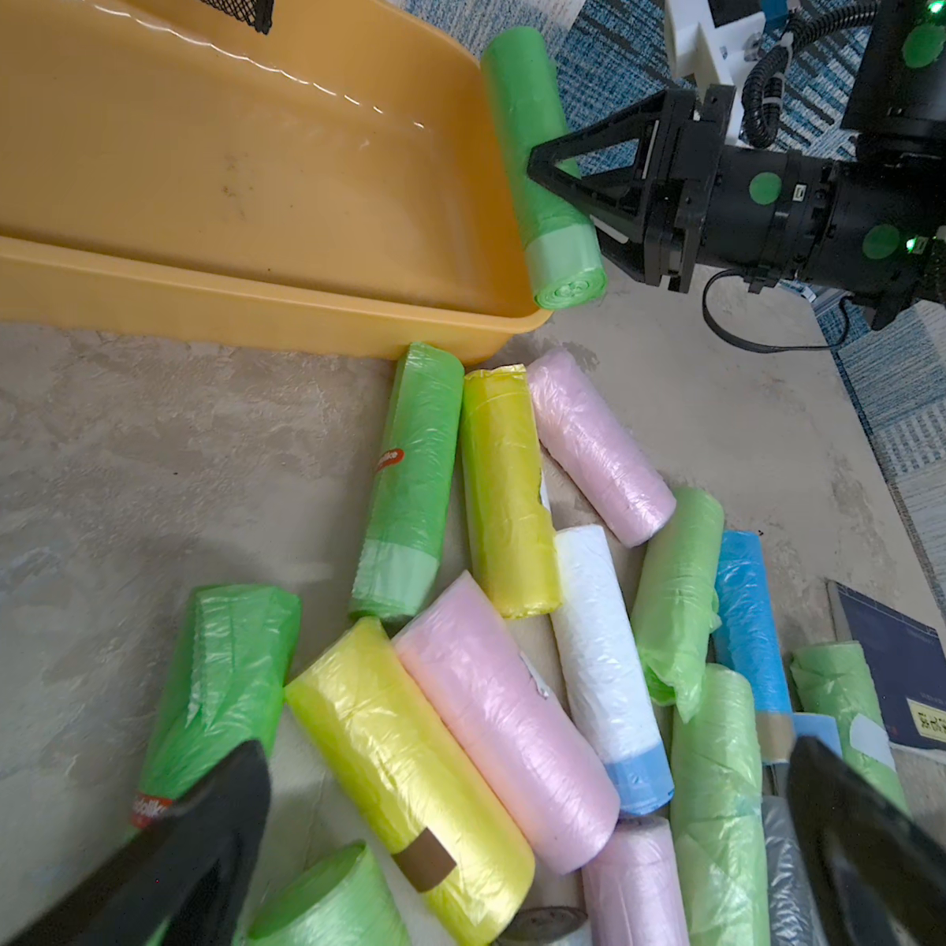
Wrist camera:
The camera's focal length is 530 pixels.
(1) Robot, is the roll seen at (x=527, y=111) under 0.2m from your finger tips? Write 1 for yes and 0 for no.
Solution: 0
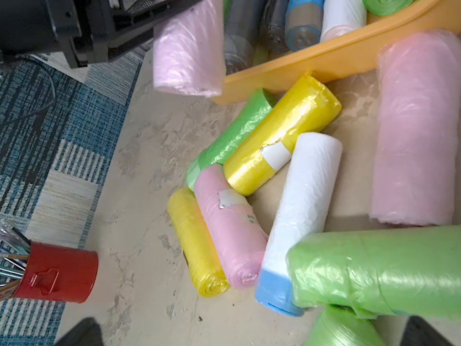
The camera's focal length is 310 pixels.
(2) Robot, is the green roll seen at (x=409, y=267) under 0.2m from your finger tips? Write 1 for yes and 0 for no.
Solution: 1
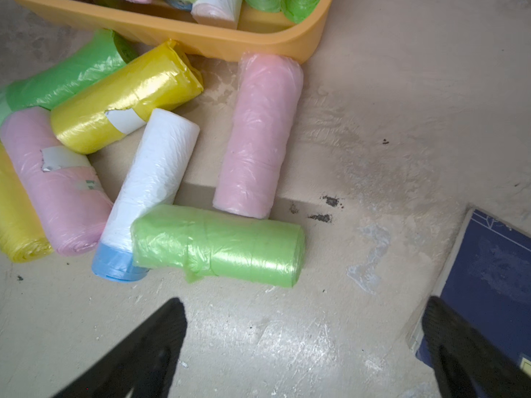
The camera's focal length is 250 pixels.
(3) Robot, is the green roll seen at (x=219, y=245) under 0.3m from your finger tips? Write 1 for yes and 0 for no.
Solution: 1
